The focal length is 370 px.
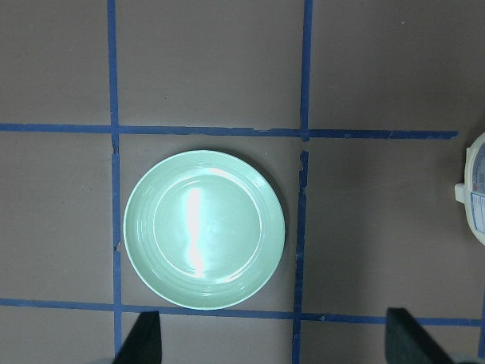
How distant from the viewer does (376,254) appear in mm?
480

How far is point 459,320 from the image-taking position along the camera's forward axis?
0.484 metres

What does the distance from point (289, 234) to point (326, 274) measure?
0.073m

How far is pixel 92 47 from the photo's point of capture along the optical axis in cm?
46.9

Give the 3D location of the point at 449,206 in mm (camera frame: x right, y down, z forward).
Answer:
(262, 31, 468)

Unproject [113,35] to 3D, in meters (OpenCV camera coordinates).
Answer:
(-0.162, -0.184, 0.465)

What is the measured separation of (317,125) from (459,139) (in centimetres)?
17.5

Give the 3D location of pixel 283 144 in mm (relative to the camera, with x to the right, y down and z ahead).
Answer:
(52, -47, 470)

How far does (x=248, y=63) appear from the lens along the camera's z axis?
461 mm

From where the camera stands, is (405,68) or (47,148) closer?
(405,68)

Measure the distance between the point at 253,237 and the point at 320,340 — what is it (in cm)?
16.9

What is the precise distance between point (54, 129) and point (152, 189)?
15.3 centimetres

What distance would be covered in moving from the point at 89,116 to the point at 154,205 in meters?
0.143

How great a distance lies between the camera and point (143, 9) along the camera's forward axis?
1.509 ft

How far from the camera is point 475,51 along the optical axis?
0.446 meters

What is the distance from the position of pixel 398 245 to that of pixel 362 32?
270mm

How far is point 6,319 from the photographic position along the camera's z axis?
518 millimetres

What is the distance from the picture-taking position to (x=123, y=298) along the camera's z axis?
1.657 feet

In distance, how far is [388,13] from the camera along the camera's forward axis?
1.462ft
